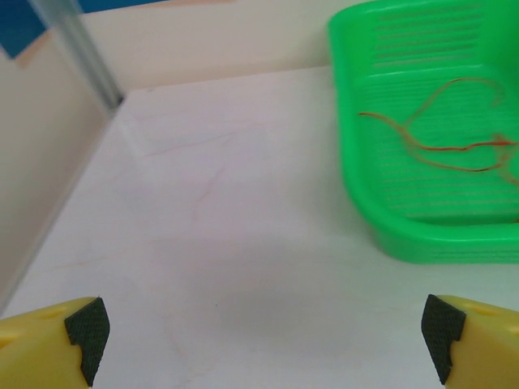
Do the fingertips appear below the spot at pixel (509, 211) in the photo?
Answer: Yes.
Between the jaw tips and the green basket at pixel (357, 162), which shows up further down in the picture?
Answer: The jaw tips.
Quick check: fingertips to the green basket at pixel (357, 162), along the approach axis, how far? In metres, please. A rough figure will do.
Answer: 0.16 m.
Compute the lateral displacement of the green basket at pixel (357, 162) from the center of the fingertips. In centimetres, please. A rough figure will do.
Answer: Right by 7 cm.
